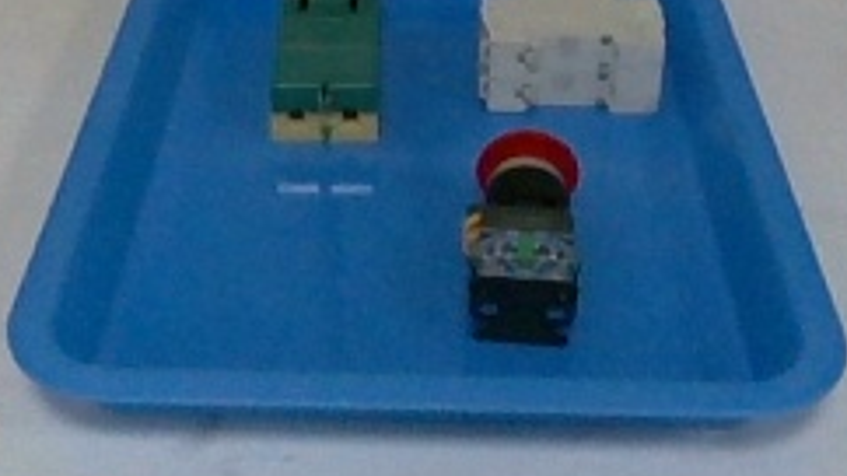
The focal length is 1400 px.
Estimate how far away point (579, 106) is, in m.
0.593
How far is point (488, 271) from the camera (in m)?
0.461
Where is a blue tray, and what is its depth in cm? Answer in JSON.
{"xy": [222, 264], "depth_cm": 50.8}
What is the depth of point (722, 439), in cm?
44.0
